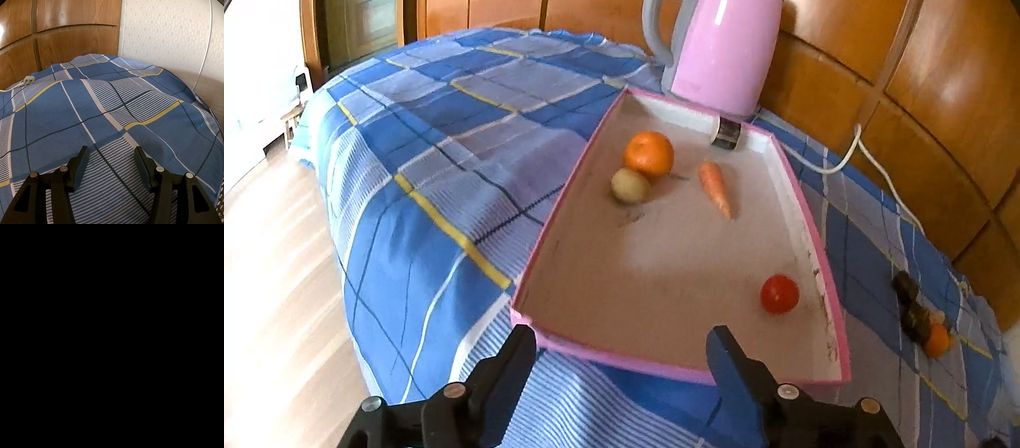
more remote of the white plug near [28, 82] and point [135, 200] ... the white plug near [28, 82]
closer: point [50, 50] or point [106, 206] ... point [106, 206]
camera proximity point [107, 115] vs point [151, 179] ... point [151, 179]
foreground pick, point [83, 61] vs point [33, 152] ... point [33, 152]
